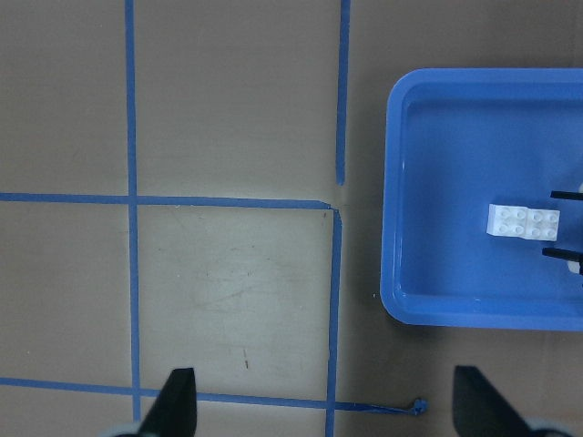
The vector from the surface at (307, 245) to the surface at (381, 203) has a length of 3.8 inches.
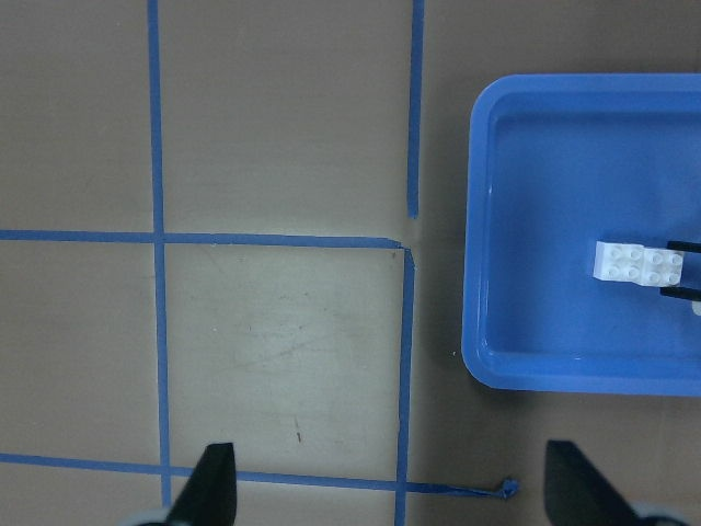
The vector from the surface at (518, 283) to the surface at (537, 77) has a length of 7.0 inches.
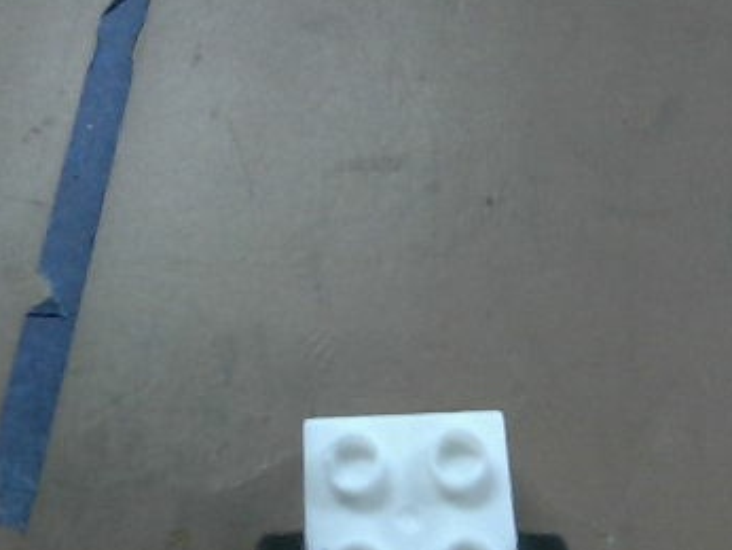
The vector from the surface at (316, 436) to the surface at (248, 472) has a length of 1.0 inches.
